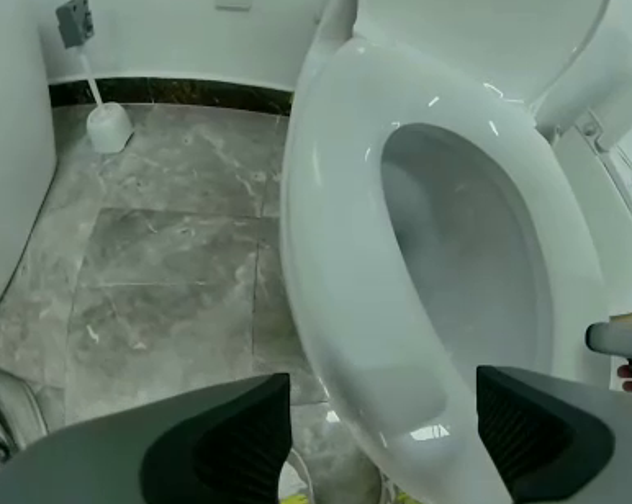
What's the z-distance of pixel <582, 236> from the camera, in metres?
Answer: ~0.182 m
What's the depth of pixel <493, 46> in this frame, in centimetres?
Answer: ~22.8 cm
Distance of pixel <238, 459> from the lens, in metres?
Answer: ~0.079 m
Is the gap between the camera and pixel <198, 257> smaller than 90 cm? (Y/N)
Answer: Y
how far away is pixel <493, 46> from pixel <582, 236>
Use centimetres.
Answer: ~29.2 cm
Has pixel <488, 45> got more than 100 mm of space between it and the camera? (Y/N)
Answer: Y
